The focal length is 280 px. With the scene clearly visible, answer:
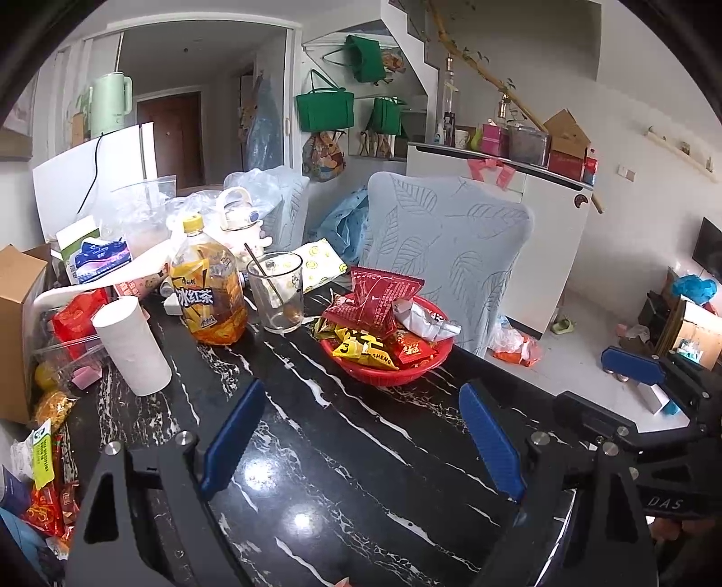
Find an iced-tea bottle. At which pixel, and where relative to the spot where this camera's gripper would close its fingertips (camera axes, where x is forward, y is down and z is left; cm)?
(209, 289), offset (20.5, -5.7, 20.3)

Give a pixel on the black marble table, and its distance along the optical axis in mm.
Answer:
(315,451), 270 mm

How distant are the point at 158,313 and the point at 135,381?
22.2cm

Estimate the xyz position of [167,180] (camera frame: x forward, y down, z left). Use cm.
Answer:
(50.2, -30.4, 46.7)

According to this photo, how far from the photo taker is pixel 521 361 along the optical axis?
1.344 metres

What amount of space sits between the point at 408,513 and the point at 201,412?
0.892 ft

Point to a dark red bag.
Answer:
(379,294)

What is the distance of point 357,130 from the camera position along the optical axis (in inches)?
82.61

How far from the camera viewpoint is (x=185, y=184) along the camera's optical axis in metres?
2.945

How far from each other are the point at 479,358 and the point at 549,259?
1.316 m

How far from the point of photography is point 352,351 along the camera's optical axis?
0.971ft

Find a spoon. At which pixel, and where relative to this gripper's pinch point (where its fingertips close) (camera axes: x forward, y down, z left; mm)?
(277, 293), offset (254, -52, 117)

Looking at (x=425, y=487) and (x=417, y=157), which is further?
(x=417, y=157)

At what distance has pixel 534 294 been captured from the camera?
144.7 centimetres

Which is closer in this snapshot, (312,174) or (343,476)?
(343,476)

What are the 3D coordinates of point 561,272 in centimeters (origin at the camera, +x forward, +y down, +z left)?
(127.6, -19.3, -115.0)

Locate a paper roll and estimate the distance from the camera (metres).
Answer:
(133, 345), 0.263 metres

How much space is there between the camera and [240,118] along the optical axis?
1.853 meters

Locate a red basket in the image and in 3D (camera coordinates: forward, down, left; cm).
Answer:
(419, 372), at (29.8, 7.4, -6.6)

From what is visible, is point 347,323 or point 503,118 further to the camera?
point 503,118

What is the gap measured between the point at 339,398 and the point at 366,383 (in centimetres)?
4.1

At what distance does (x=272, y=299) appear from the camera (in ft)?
1.272

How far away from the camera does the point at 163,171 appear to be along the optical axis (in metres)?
2.618
